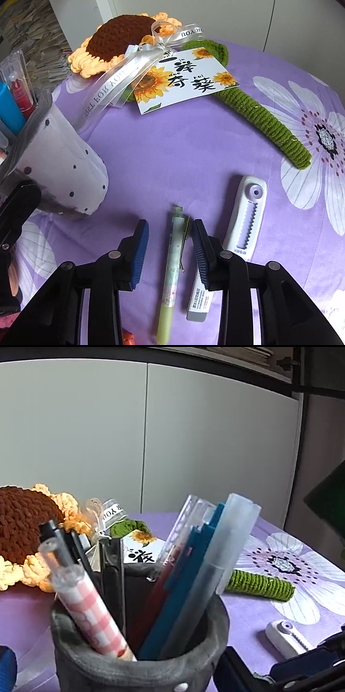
(1) Is the surface at (78, 502) at less than 120 cm from the camera?
1) No 2) Yes
Solution: 2)
(2) How much farther than the surface at (228, 533) is the surface at (32, 492) from the camera?
1) 20.6 cm 2) 11.5 cm
Solution: 1)
(3) Depth estimate for the surface at (321, 450), please.
1) 86.2 cm 2) 42.9 cm
Solution: 1)
(4) Could you estimate how far the surface at (112, 662) is from the camera?
1) 13.7 cm 2) 7.8 cm 3) 24.0 cm
Solution: 2)
